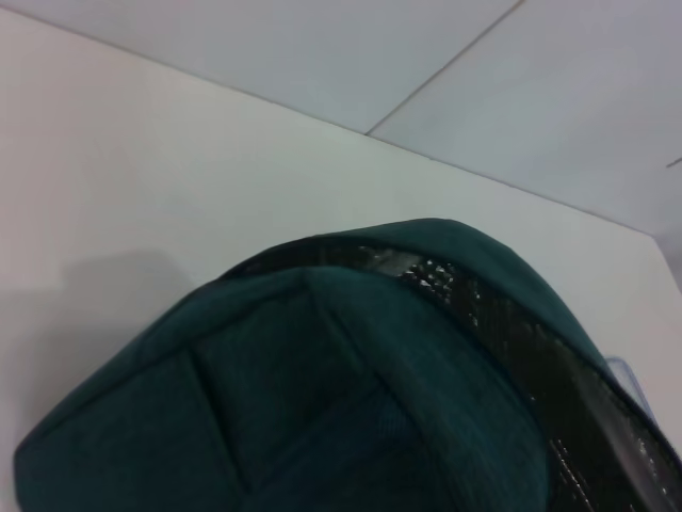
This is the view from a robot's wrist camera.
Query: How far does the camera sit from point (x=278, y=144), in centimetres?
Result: 46.1 centimetres
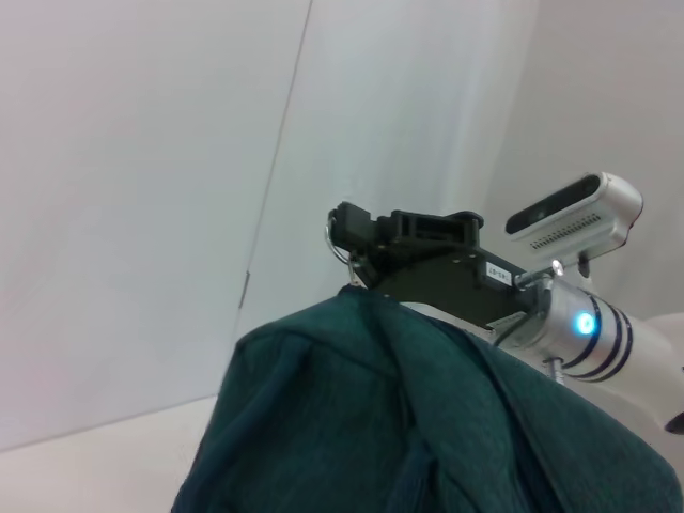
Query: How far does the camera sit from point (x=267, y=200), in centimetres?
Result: 71.7 centimetres
